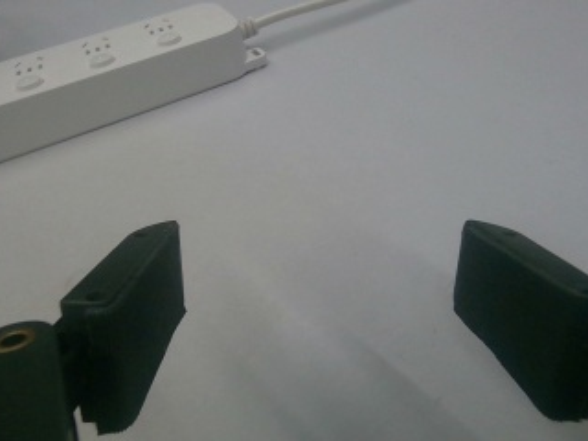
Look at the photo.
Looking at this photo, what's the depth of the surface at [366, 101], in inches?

9.2

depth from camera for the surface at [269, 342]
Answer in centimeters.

13.6

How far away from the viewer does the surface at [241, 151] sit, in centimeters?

21.1

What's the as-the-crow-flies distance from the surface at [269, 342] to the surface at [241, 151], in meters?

0.110

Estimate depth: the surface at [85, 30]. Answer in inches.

14.3

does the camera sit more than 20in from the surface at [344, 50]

no

